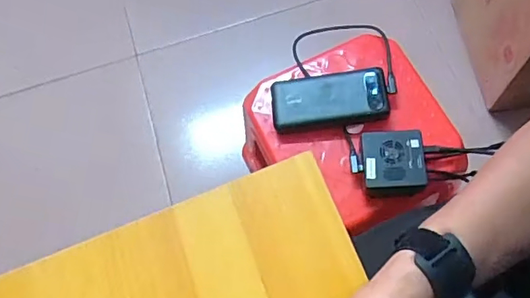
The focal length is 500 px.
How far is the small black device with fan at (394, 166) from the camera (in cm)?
64.3
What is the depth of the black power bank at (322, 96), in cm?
68.6
